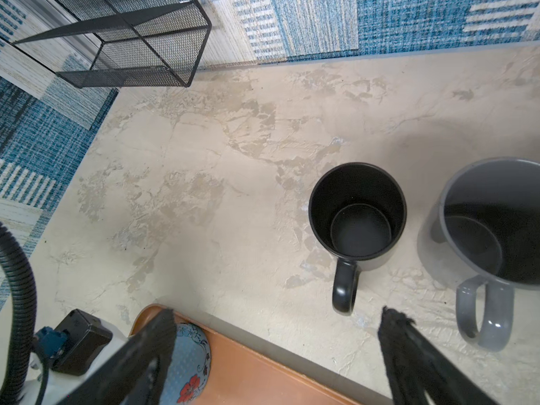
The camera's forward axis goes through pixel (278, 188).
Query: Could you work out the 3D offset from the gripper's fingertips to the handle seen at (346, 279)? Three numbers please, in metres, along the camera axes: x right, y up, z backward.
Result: (0.059, -0.020, -0.108)
